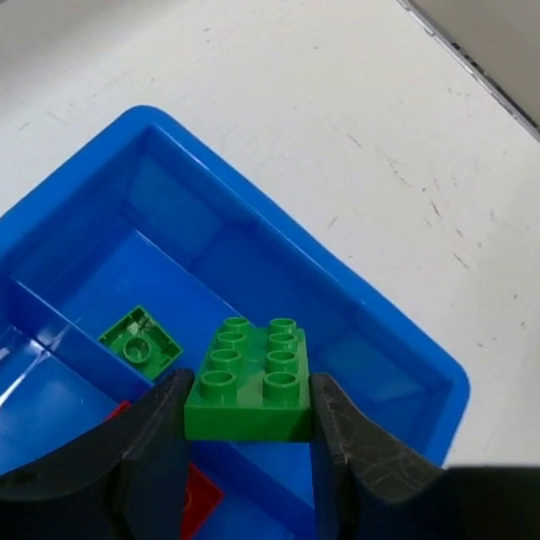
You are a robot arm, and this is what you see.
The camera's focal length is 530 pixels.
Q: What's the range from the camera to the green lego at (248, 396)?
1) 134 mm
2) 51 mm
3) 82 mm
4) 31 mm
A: 1
